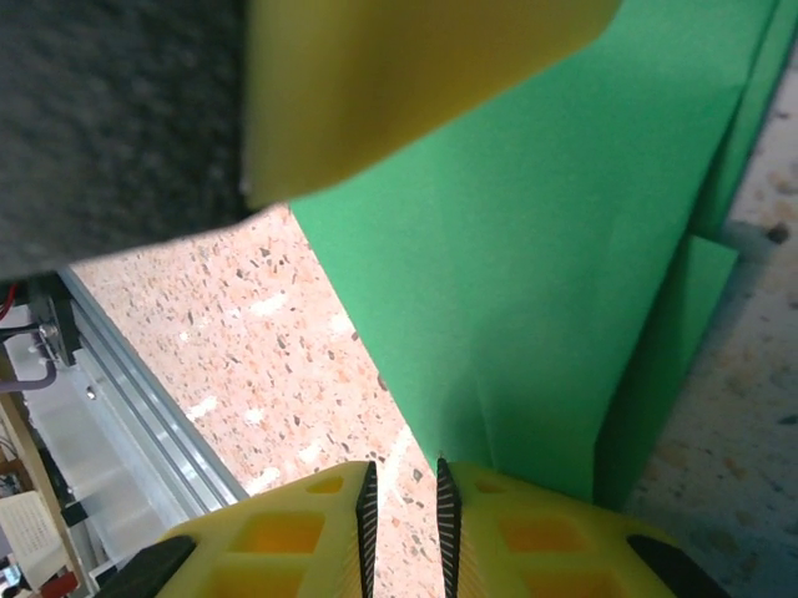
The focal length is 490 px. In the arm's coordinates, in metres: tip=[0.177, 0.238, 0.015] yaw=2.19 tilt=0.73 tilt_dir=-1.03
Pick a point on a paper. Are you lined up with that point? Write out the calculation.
Paper: at (561, 249)
Spot straight below the gripper: (438, 459)
Error right in the picture ≈ 0.020 m
Error up in the picture ≈ 0.049 m
Picture right, in the arm's axes = (cos(yaw), sin(yaw)) = (cos(2.19), sin(2.19)) = (-0.580, 0.814)
Picture up, in the arm's axes = (-sin(yaw), cos(yaw)) = (-0.814, -0.580)
Move = error right × picture right + error up × picture up = 0.020 × (-0.580, 0.814) + 0.049 × (-0.814, -0.580) = (-0.051, -0.012) m
Goal = tip + move = (0.177, 0.238) + (-0.051, -0.012) = (0.126, 0.226) m
Length of the move = √((-0.051)² + (-0.012)²) = 0.052 m
Lined up (within 0.02 m)? 0.052 ≥ 0.02, so no
